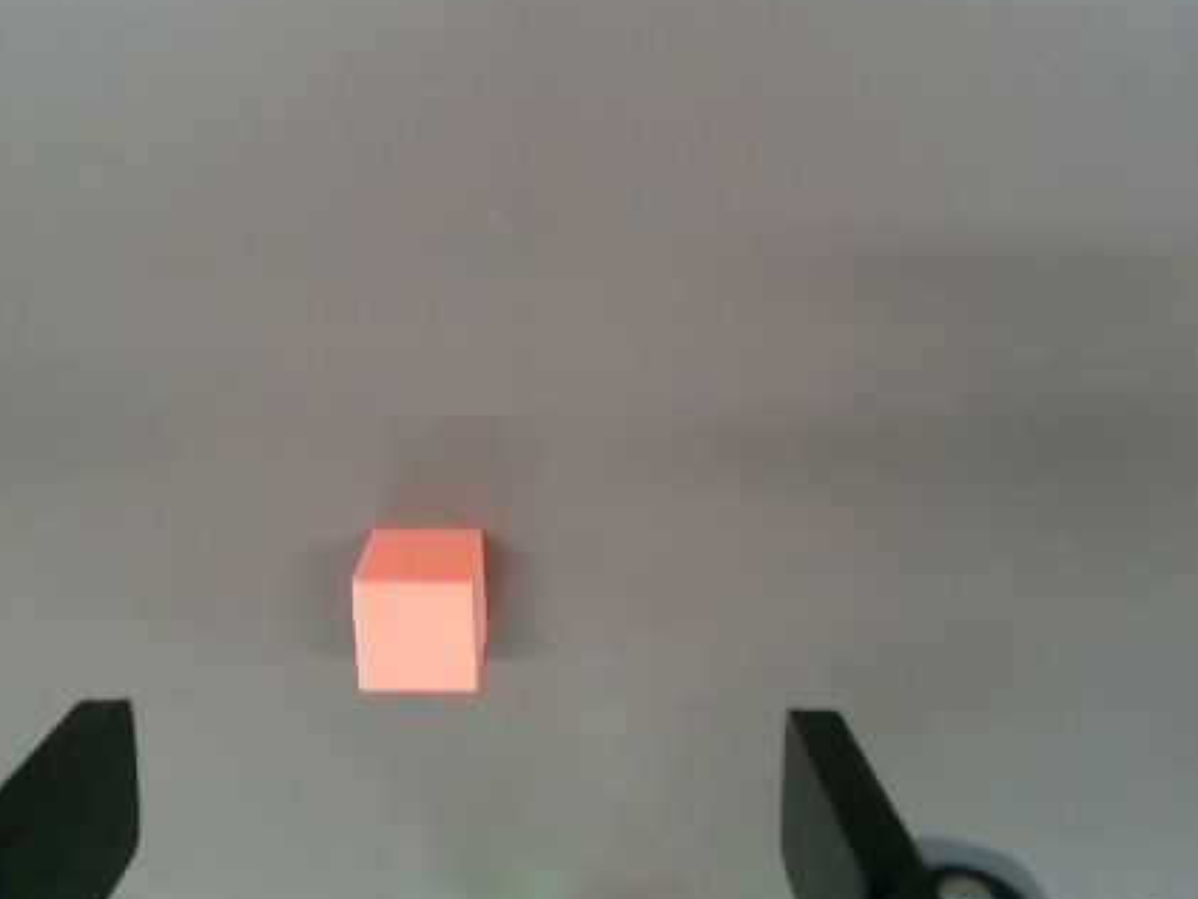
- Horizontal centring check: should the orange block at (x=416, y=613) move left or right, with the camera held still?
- Right
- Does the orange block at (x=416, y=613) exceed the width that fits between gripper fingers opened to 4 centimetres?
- Yes
